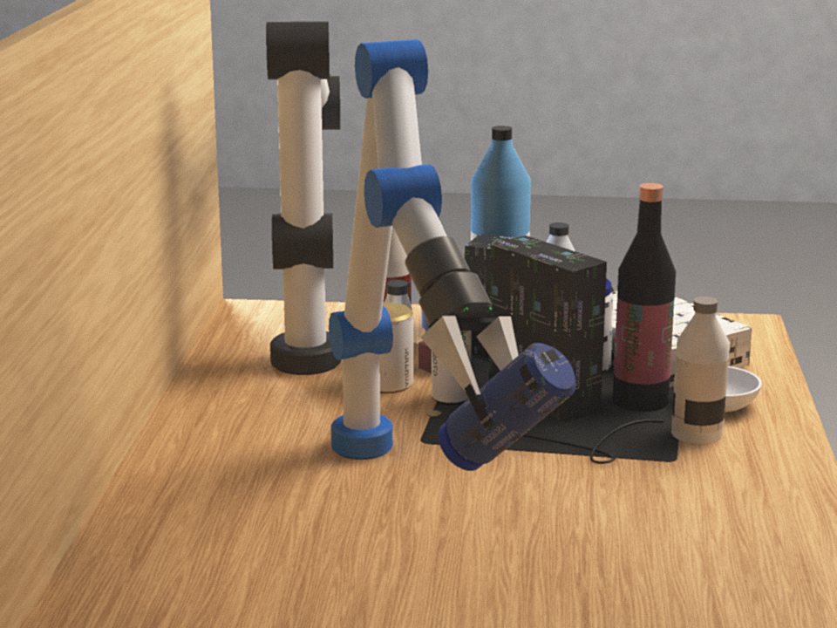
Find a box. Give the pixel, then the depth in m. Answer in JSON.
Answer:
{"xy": [554, 310], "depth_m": 2.056}

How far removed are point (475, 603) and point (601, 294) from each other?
55.4cm

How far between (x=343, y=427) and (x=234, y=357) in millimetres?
378

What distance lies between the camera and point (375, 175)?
63.69 inches

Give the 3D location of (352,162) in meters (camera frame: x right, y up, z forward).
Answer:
(-0.239, 0.549, 5.760)

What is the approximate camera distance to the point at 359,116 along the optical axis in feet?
18.701

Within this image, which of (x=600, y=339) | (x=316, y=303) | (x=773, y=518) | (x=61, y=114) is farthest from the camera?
(x=316, y=303)

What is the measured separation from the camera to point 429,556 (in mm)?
1744

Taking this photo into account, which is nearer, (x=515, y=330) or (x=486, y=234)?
(x=515, y=330)

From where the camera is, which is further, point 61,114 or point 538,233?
point 538,233

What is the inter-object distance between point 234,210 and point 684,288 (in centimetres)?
166.7

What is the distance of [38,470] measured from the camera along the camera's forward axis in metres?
1.653

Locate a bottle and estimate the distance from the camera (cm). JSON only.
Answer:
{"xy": [644, 312], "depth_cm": 207.3}

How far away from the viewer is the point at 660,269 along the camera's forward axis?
206.0cm

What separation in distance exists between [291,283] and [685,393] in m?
0.577

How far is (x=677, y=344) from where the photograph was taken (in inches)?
79.06

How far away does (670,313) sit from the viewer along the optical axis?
6.856ft

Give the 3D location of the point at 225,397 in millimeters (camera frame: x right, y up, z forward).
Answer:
(-264, -114, 2171)

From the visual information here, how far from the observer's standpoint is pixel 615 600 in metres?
1.655
